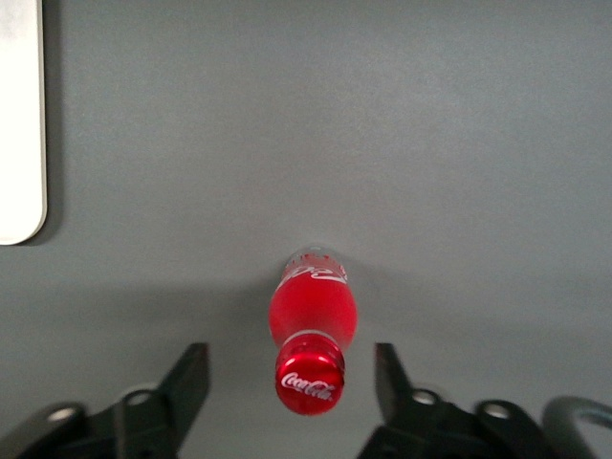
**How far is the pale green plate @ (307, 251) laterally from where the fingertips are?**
Can't see any pale green plate

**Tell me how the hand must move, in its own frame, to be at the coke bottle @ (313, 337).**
Right: 11 mm / up: 8 mm / forward: 3 mm

